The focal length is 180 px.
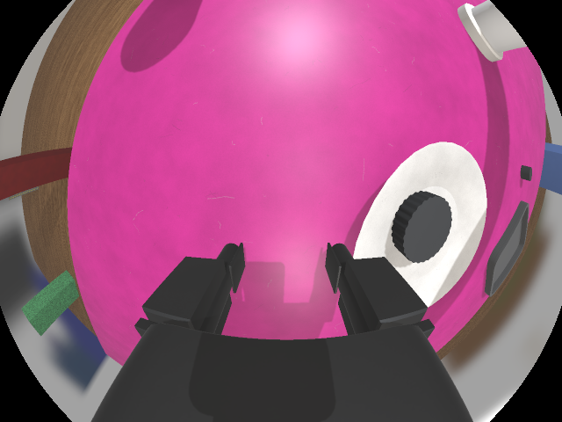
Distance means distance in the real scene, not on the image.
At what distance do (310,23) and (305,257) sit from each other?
0.596ft

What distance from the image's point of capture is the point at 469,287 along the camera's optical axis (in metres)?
0.16

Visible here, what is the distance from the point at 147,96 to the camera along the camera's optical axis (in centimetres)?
9.9

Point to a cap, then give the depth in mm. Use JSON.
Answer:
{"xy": [421, 226], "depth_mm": 105}

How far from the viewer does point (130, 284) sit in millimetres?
156

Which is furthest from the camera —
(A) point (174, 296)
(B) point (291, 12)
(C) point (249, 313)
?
(C) point (249, 313)

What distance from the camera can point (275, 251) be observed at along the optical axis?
0.14 meters

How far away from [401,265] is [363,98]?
0.467ft

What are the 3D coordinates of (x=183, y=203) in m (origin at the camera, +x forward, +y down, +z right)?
(0.126, -0.006, -0.074)

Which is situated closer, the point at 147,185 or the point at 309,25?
the point at 309,25

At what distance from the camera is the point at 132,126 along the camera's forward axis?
0.348ft

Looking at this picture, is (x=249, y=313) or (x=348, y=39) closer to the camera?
(x=348, y=39)

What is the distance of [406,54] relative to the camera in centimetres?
8.6

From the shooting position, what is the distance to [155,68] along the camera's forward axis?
0.09m

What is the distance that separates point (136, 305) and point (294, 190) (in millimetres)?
246

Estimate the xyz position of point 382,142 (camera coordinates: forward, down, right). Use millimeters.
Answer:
(112, -49, 72)

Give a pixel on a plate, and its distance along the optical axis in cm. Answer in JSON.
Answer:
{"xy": [465, 202], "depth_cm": 11.4}

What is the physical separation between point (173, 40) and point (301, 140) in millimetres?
140

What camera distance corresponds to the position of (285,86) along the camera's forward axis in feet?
0.33
